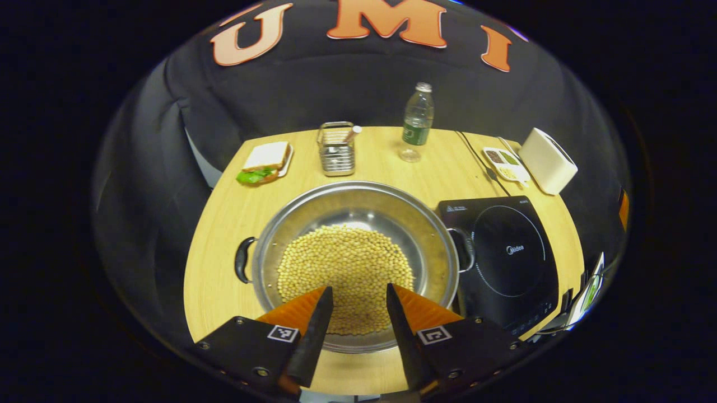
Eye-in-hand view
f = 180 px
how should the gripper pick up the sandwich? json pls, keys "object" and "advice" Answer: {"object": "sandwich", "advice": "grip it gently and keep it level so the bread isn't crushed and the filling stays in"}
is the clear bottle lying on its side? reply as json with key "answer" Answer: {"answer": "no"}
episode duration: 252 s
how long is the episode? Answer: 252 s
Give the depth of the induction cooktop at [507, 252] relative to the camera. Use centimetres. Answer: 21.4
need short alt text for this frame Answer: Gripper over a metal pot of yellow beans
